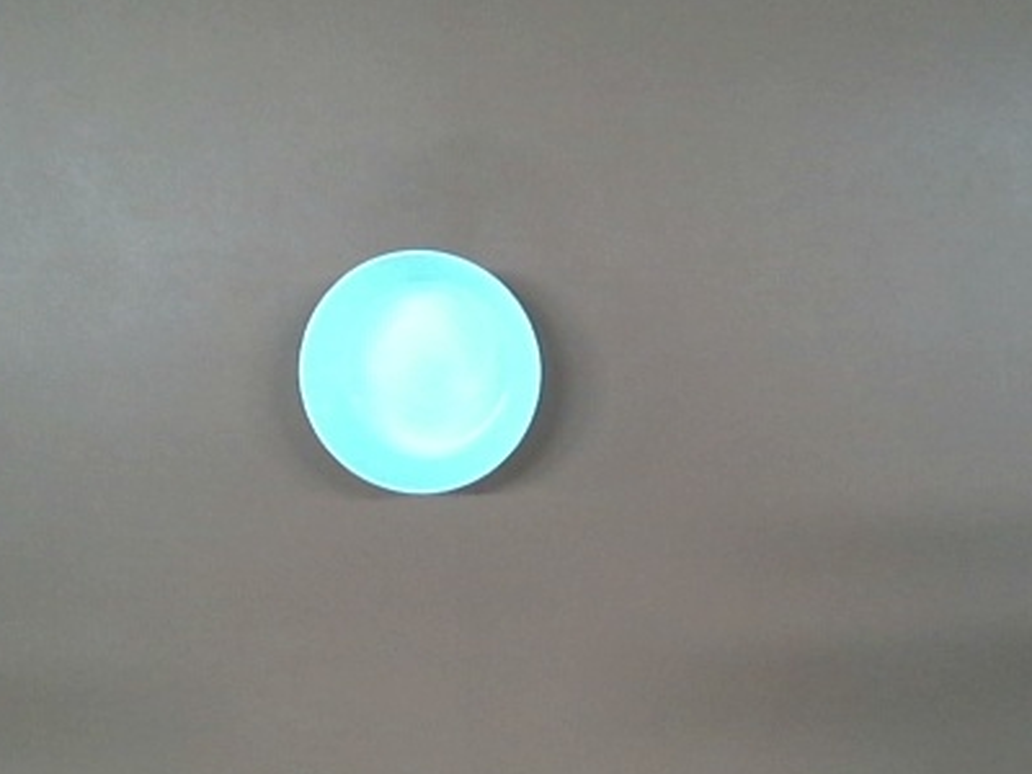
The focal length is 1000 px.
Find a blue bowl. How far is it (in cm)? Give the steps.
Position in the image: (419, 372)
Edge pixels: (297, 372), (543, 372)
Span in the image = 543 - 297 = 246 px
Real span ~ 12.3 cm
Depth = focal length * real span / span in the image = 1000 * 12.3 / 246 = 50.0 cm
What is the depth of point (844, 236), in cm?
51.9
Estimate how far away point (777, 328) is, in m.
0.527
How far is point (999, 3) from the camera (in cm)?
50.0
